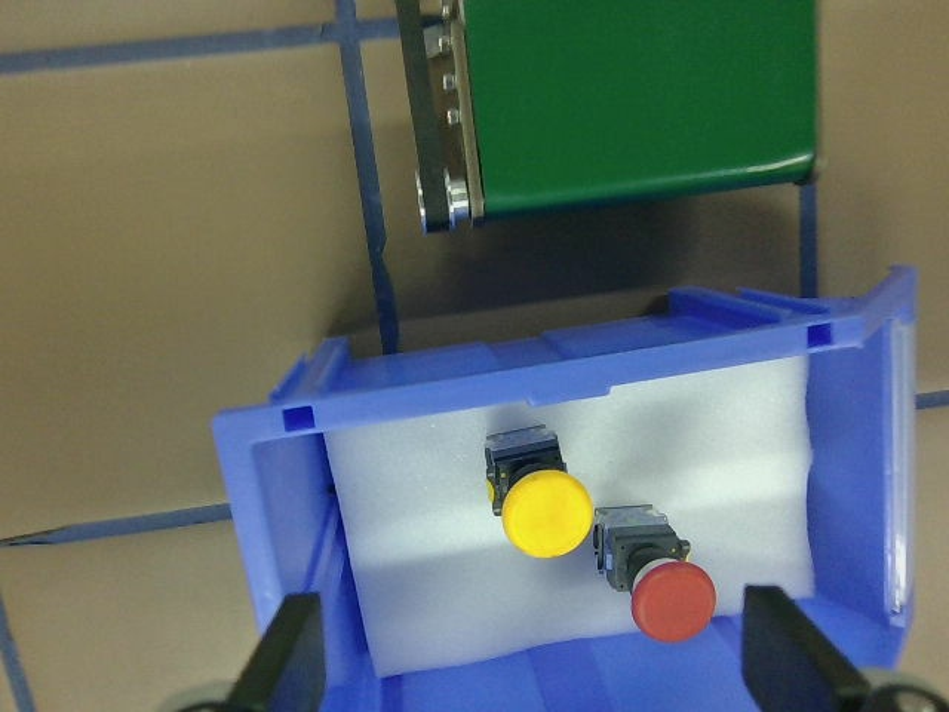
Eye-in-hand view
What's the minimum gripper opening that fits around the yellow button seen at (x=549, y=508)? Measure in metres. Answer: 0.040 m
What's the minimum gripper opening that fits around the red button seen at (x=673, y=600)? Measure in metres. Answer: 0.038 m
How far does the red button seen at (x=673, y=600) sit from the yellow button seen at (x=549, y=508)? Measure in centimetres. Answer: 7.4 cm
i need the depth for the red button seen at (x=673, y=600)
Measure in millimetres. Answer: 313 mm
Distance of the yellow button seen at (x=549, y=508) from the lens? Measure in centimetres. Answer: 30.0 cm
